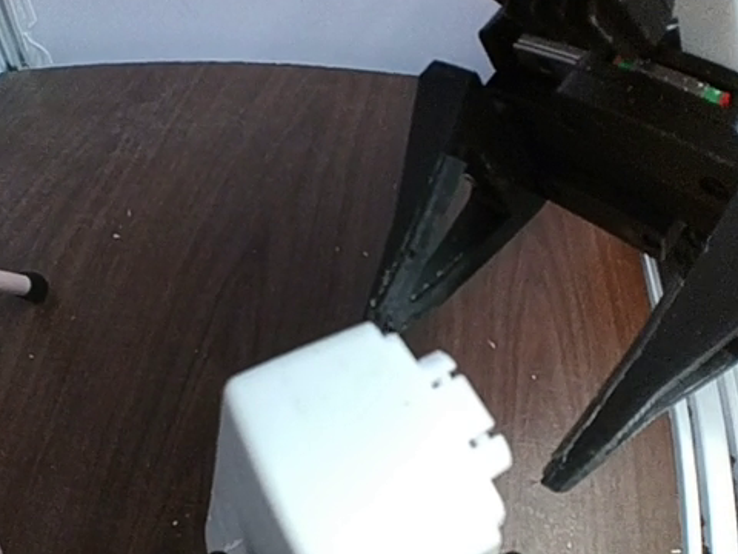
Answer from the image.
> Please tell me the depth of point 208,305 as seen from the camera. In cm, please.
Approximately 31.2 cm
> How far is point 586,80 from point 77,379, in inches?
Approximately 11.8 in
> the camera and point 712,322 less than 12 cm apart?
Yes
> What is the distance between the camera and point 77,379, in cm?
Approximately 27.5 cm
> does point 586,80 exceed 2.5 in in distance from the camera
Yes
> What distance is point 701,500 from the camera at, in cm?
Approximately 24.3 cm
